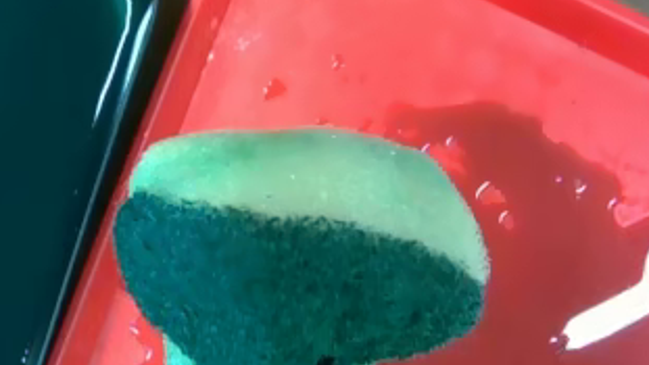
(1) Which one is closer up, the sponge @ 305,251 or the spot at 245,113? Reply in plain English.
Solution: The sponge @ 305,251.
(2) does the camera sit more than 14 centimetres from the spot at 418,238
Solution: No
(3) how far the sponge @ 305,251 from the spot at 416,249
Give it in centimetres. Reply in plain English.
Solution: About 1.4 centimetres.
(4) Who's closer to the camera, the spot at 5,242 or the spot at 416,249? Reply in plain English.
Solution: That's the spot at 416,249.
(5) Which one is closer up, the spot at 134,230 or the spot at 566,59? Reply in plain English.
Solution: The nearer one is the spot at 134,230.
